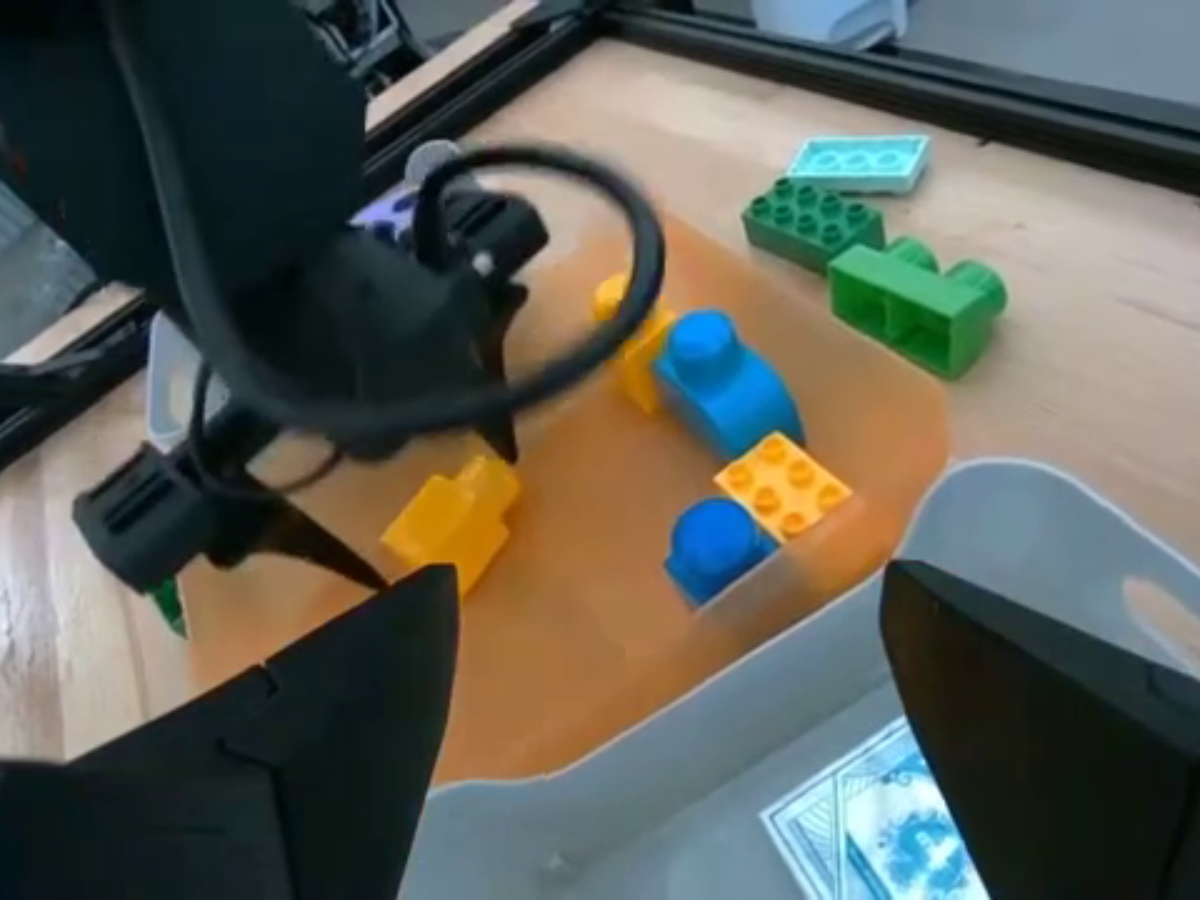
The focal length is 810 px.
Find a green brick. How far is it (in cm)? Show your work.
Pixel: (803, 223)
Edge pixels: (798, 264), (829, 191)
Size in pixels = sqrt((829 - 798)**2 + (264 - 191)**2) = 79 px
Actual size ~ 3.7 cm
Depth = focal length * actual size / size in pixels = 810 * 3.7 / 79 = 37.9 cm
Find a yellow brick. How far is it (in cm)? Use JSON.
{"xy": [776, 483], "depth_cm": 29.7}
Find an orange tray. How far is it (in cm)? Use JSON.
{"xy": [588, 641], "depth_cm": 31.0}
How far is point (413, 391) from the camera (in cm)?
22.2
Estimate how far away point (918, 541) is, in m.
0.22
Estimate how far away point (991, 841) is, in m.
0.08
